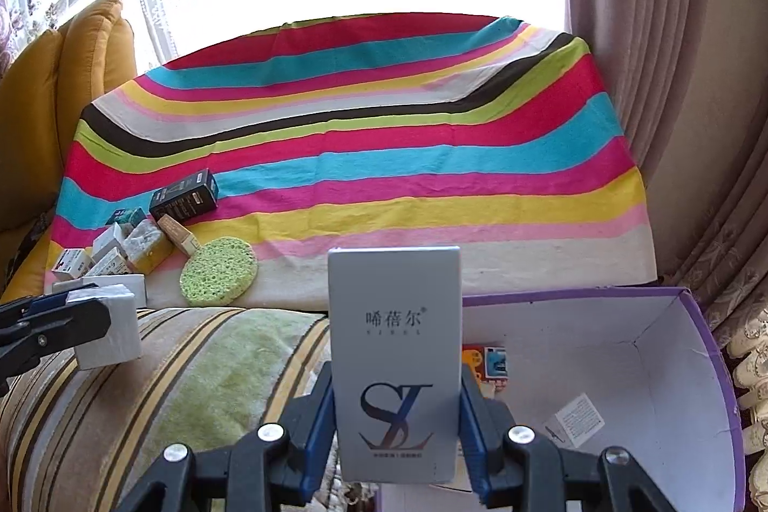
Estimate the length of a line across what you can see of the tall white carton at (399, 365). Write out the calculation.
Actual size ≈ 3.9 cm
Edges: (332, 367), (461, 365)
Size in pixels = √((461 - 332)² + (367 - 365)²) = 129 px
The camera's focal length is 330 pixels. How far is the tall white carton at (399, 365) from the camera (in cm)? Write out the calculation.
Distance = focal length × actual size / size in pixels = 330 × 3.9 / 129 = 10.0 cm
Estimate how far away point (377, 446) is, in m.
0.10
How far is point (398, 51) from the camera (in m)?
0.56
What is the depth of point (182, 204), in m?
0.32
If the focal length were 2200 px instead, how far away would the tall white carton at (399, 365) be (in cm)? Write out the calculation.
Distance = focal length × actual size / size in pixels = 2200 × 3.9 / 129 = 66.5 cm
